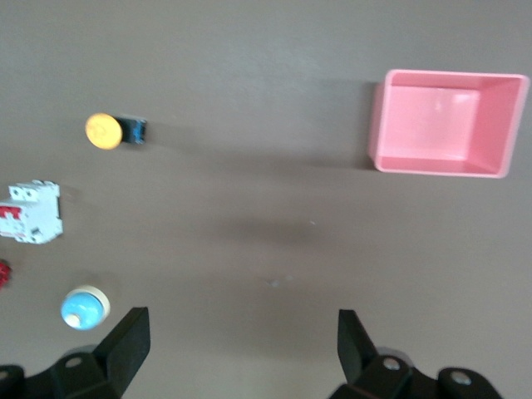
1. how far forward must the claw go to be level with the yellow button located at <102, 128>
Around 20.7 centimetres to go.
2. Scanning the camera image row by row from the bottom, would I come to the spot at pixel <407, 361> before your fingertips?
Yes.
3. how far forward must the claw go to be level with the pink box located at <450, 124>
Around 26.2 centimetres to go.
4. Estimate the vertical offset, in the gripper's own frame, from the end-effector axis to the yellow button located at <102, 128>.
Move 11.7 centimetres up.
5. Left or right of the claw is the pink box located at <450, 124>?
Right, I think.
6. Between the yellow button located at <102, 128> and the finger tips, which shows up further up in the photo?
In the photo, the yellow button located at <102, 128> appears further up.
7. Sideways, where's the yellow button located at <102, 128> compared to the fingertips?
17.1 centimetres to the left or so.
